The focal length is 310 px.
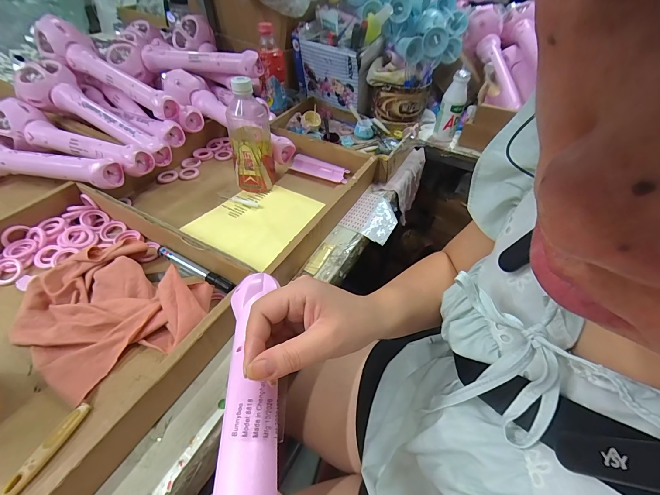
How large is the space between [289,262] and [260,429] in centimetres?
24.4

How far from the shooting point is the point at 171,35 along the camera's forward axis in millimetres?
757

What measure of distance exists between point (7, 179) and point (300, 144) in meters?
0.525

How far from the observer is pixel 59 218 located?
468 mm

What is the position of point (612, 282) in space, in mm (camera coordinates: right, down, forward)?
(68, 8, 74)

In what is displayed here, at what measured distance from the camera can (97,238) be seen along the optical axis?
468 millimetres

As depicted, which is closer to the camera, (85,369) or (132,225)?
(85,369)

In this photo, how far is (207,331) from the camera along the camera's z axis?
12.82 inches

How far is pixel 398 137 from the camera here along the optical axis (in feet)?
2.368

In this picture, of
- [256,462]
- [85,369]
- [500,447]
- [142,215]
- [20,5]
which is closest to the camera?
[256,462]

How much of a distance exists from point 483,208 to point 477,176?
0.032 m

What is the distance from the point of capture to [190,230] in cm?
46.4

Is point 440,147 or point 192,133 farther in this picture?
point 440,147

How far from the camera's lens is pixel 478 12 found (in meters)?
0.741

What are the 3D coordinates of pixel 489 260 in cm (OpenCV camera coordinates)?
(14.1, 1.2, 27.2)

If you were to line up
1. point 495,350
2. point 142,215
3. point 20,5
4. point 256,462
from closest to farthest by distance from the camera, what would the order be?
point 256,462, point 495,350, point 142,215, point 20,5

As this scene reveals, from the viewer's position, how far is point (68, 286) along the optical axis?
391 mm

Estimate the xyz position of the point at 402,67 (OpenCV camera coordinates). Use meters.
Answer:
(0.159, -0.394, 0.673)

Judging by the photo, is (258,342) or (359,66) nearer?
(258,342)

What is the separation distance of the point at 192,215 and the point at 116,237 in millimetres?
114

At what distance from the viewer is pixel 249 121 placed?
1.984 ft

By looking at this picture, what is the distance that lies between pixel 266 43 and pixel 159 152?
1.090ft

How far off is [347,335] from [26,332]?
15.41 inches
